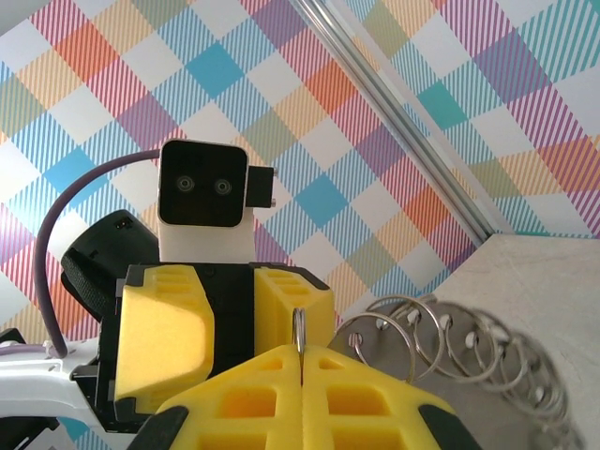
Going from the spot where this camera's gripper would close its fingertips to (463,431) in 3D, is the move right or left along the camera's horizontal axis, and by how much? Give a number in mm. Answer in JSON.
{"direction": "right", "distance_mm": 24}

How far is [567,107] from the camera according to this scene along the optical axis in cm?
48.7

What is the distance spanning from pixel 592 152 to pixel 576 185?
75 mm

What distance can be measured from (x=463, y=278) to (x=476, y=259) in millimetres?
59

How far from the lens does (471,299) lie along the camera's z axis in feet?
2.167

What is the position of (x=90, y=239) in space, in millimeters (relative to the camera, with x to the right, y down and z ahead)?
(-143, 9, 255)

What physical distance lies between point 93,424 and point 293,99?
67.2 cm

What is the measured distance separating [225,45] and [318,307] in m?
0.766

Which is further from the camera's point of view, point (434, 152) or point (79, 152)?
point (434, 152)

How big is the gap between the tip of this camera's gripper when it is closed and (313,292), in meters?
0.047

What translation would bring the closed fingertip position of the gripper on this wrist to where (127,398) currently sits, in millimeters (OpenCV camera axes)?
(-50, 15, 12)

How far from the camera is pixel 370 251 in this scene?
815 mm

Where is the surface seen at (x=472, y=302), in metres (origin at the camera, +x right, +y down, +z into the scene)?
(0.315, 0.135, 0.651)

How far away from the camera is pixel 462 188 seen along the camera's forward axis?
816 mm

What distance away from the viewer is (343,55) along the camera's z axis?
2.562ft

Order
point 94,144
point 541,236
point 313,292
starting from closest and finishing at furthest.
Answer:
point 313,292, point 541,236, point 94,144

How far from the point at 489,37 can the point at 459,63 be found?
0.074m

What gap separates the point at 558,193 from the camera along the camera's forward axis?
600 mm

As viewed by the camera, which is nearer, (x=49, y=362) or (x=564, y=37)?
(x=49, y=362)

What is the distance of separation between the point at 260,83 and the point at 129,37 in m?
0.271

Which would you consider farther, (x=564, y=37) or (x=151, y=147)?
(x=151, y=147)

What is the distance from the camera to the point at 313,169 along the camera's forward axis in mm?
791

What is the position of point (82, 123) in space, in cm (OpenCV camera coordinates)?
(-41.7, -20.2, 71.6)

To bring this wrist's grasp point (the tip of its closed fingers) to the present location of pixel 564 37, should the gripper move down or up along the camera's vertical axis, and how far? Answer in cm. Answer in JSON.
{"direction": "up", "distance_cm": 25.8}

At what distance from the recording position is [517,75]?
0.516 metres

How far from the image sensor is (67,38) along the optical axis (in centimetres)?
70.9

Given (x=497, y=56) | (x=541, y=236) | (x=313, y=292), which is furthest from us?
(x=541, y=236)
